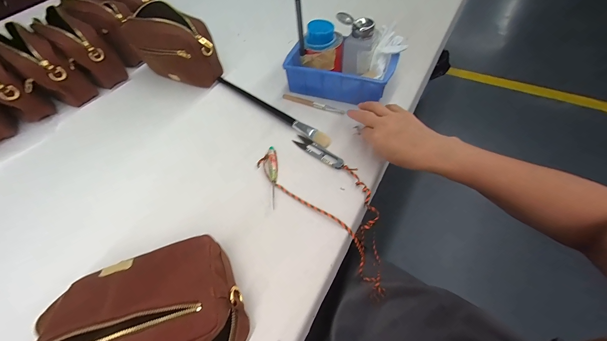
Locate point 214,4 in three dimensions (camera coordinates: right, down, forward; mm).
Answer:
(-298, -559, 859)

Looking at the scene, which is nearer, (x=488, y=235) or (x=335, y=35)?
(x=488, y=235)

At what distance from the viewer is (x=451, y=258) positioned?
0.49 metres

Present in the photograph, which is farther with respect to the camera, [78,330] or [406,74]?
[406,74]

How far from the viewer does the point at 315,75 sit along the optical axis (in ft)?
1.54

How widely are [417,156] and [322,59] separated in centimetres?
27.2

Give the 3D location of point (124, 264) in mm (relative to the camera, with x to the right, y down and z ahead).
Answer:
(-186, 98, 267)

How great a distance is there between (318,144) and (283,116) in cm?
9.5

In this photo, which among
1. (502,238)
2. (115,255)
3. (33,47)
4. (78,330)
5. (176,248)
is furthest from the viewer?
(33,47)

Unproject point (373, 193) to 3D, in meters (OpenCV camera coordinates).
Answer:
(0.130, 0.042, 0.478)

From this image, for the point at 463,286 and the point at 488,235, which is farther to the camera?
the point at 463,286

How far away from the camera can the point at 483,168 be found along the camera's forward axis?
32.4 cm

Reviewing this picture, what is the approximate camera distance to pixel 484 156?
32.6 centimetres

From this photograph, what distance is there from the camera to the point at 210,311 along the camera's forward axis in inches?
9.47

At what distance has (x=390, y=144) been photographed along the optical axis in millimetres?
360

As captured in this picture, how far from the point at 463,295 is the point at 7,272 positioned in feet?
2.43

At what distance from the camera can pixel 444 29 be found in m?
0.59

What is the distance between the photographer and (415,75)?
0.69m

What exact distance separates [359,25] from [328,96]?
13.2 centimetres

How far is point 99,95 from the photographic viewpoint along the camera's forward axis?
1.894 feet

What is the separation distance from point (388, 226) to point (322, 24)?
432 mm

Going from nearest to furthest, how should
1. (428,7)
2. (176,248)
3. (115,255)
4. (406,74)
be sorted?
(176,248)
(115,255)
(428,7)
(406,74)

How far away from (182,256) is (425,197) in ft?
1.36
